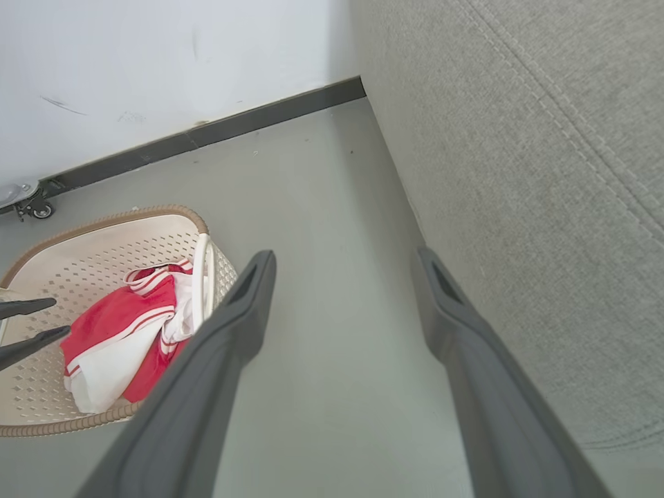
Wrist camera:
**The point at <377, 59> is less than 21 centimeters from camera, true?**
No.

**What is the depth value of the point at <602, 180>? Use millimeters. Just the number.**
135

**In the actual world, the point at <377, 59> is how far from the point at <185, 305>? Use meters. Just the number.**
0.360

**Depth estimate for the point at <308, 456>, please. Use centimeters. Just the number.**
39.6

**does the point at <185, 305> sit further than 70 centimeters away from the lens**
No.

